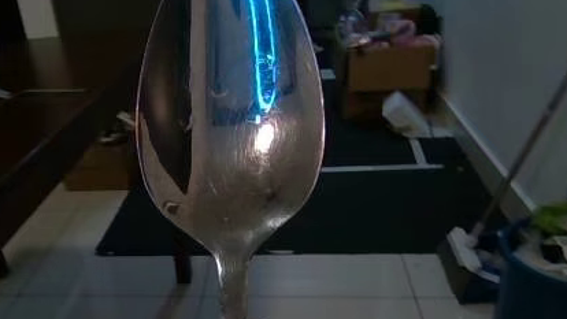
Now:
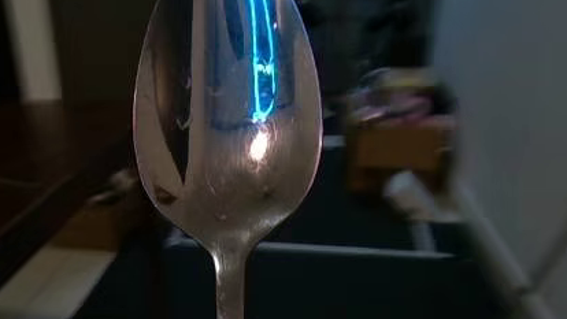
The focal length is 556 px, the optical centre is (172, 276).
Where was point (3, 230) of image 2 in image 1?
[68, 121]
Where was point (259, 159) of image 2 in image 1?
moved
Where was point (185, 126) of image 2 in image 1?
moved
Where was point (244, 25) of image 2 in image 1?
moved
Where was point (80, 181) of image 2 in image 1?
[116, 91]
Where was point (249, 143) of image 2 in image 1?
moved
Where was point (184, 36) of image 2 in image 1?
moved
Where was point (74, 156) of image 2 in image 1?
[107, 72]
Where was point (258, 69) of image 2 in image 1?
moved
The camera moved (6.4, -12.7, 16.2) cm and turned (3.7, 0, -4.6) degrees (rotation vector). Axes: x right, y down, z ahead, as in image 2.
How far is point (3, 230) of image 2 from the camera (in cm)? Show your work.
Same point in image 1: (68, 121)
Lens distortion: small
Without the rotation = (68, 121) rotated by (-3.7, 0, 4.6) degrees = (81, 151)
Shift in y = 151 - 230 = -79 px
Pixels from centre = 151 - 276 = -125 px
Depth = (focal length · move down - pixels from centre · move ahead) / shift = (556 · (-12.7) - (-125) · 16.2) / (-79) = (-7061.2 - (-2025)) / (-79) = -5036.2 / (-79) = 63.7 cm
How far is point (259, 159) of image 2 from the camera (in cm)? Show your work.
Same point in image 1: it moved, so can't triangulate
Depth by eye ≈ 11.0 cm
